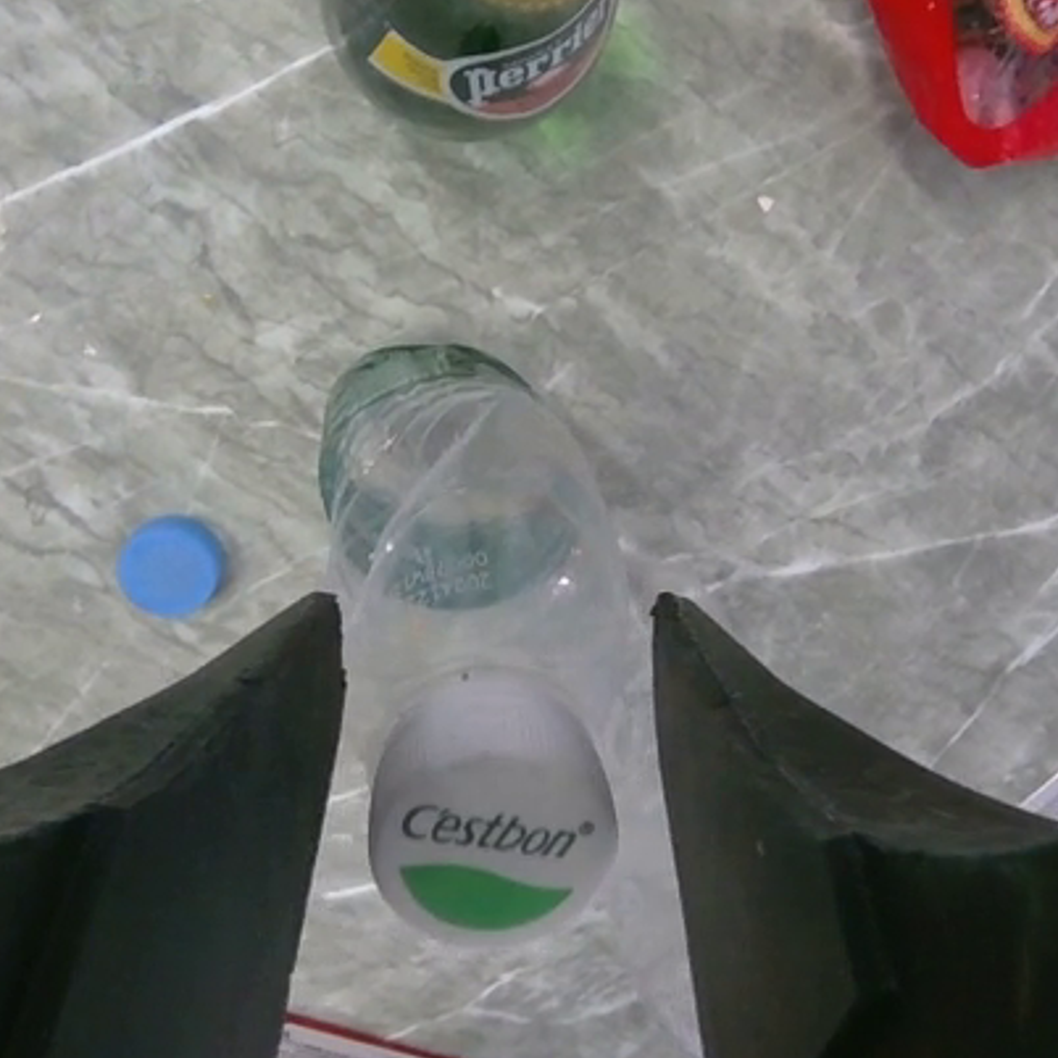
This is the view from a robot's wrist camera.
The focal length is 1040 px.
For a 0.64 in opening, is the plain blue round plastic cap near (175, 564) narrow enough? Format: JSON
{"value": false}
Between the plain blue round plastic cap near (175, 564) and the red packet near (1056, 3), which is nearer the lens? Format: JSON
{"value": "red packet"}
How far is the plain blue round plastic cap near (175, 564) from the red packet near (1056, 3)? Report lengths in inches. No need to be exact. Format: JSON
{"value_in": 12}
